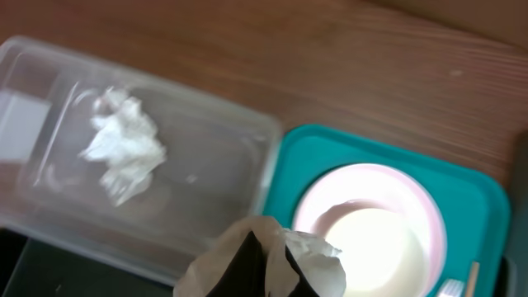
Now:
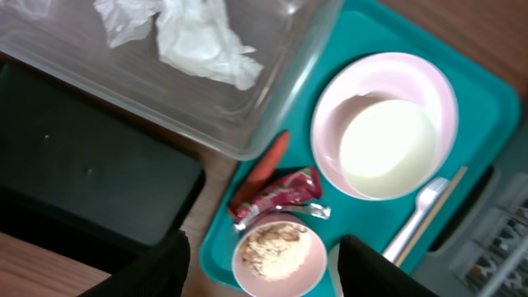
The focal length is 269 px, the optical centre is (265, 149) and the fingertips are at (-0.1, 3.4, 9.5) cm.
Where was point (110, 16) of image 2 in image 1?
[113, 185]
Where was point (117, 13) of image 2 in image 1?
[119, 180]
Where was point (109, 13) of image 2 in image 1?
[112, 183]
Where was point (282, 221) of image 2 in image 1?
out of view
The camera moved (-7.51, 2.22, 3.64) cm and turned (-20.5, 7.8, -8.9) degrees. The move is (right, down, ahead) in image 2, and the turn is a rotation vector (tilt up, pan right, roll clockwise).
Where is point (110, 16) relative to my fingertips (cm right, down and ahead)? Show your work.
Match in image 1: (113, 185)
Lens distortion: small
Without the rotation = (113, 185) rotated by (20.5, -7.8, 8.9) degrees = (57, 56)
Disparity in x = 57 - 110 = -53 px
Pixels from centre = 57 - 265 = -208 px
Depth = (focal length * move right - pixels from centre * move ahead) / disparity = (269 * (-7.51) - (-208) * 3.64) / (-53) = (-2020.19 - (-757.12)) / (-53) = -1263.07 / (-53) = 23.8 cm
Right of the camera ~ -13.9 cm
Down from the camera ~ -11.9 cm
Offset = (right, down, depth) - fingertips = (-13.9, -11.9, 23.8) - (-0.1, 3.4, 9.5) = (-13.8, -15.3, 14.3) cm
Between the fingers? no
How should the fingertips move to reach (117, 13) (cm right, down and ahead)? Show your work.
Match in image 1: (119, 180)
Lens distortion: small
Without the rotation = (119, 180) rotated by (20.5, -7.8, 8.9) degrees = (64, 51)
Disparity in x = 64 - 117 = -53 px
Pixels from centre = 64 - 265 = -201 px
Depth = (focal length * move right - pixels from centre * move ahead) / disparity = (269 * (-7.51) - (-201) * 3.64) / (-53) = (-2020.19 - (-731.64)) / (-53) = -1288.55 / (-53) = 24.3 cm
Right of the camera ~ -13.6 cm
Down from the camera ~ -12.4 cm
Offset = (right, down, depth) - fingertips = (-13.6, -12.4, 24.3) - (-0.1, 3.4, 9.5) = (-13.5, -15.8, 14.8) cm
Between the fingers? no
